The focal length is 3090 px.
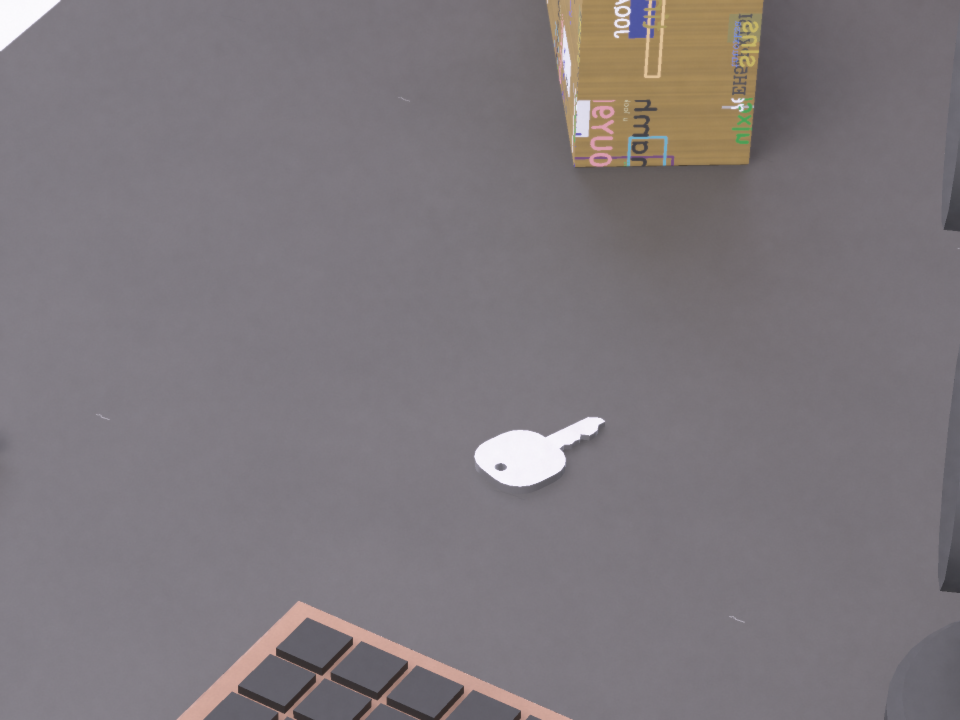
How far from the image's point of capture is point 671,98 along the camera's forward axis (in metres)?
1.12

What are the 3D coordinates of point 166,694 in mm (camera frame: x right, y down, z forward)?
(-91, 97, 902)

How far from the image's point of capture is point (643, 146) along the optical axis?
1.13m

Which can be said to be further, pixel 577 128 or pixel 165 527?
pixel 577 128

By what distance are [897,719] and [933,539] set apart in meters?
0.13

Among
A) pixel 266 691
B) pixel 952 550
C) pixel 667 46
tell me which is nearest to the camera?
pixel 952 550

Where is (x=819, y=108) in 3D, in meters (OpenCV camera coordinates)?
(0.129, -0.095, 1.172)

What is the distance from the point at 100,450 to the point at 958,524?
0.33 m

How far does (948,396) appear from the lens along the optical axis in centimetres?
102.7

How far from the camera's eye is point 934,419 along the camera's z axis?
1017mm

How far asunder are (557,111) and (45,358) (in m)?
0.24

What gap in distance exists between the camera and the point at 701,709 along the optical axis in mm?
902

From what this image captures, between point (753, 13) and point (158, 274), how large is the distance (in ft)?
0.76

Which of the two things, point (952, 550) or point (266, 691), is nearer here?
point (952, 550)

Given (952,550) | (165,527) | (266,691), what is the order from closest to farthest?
(952,550), (266,691), (165,527)

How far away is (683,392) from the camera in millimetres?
1026

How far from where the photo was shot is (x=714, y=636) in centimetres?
92.8

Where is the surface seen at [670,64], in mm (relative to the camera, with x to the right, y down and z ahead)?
(68, -106, 1110)

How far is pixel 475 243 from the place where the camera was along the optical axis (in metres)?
1.09

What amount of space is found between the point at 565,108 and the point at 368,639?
320mm

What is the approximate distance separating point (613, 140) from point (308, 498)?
22.1 cm

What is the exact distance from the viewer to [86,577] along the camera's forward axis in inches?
37.12

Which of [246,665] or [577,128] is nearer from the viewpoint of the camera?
[246,665]
